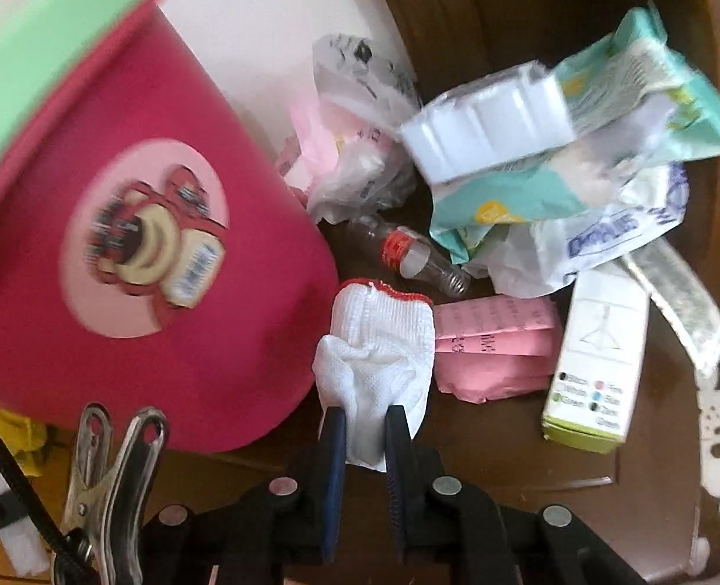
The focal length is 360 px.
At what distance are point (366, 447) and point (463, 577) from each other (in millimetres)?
62

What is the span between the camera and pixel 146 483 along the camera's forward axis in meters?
0.062

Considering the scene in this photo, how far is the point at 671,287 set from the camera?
12.9cm

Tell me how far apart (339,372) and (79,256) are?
0.094 metres

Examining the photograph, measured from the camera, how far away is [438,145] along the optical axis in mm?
147

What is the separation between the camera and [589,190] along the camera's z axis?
120 mm

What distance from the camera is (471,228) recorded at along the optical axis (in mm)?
184

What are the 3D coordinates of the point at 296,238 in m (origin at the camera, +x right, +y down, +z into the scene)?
(-0.033, -0.029, 0.187)

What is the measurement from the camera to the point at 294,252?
0.602 ft

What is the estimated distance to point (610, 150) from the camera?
0.342ft

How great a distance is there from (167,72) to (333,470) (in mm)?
136

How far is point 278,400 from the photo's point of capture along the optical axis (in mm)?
200

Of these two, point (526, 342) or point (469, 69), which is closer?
point (526, 342)

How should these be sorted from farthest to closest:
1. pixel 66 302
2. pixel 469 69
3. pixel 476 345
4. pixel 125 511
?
pixel 469 69, pixel 476 345, pixel 66 302, pixel 125 511

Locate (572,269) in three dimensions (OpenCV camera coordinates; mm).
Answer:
(97, -13, 145)

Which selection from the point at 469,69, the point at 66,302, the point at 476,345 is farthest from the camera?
the point at 469,69

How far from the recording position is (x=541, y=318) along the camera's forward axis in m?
0.165

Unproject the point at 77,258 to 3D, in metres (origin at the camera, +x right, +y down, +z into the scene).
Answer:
(-0.085, -0.013, 0.084)

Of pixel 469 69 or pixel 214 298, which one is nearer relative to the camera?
pixel 214 298

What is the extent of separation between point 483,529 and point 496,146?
5.49 inches

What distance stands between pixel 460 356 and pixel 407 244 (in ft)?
0.282

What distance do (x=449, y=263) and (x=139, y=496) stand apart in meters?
0.209

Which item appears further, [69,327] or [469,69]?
[469,69]
